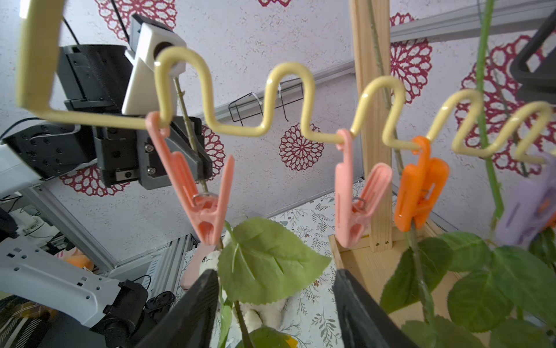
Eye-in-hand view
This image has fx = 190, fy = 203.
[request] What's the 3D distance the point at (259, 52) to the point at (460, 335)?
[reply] Around 618 mm, point to point.
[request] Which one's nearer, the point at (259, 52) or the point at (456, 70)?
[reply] Should be the point at (456, 70).
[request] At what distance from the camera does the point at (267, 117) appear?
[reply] Maybe 95 mm.
